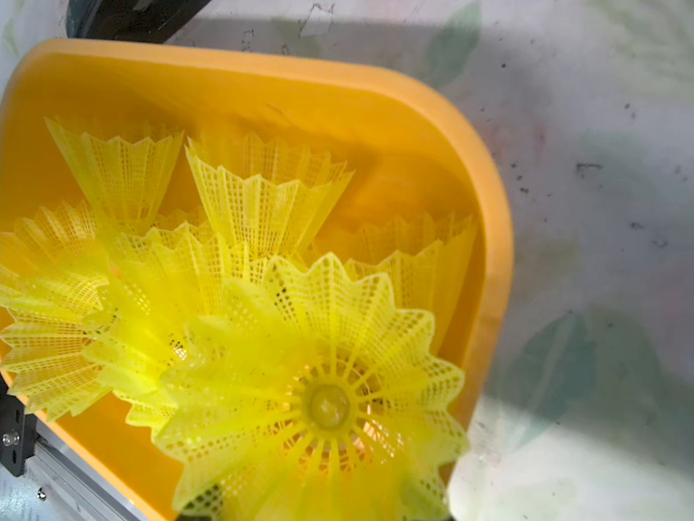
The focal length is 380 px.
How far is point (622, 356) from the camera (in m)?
0.132
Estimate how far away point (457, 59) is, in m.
0.152
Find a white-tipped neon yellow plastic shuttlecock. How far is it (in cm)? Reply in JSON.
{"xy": [120, 169], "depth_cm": 19.3}
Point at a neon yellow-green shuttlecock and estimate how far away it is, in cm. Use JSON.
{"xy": [271, 188], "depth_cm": 14.0}
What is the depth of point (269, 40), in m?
0.192
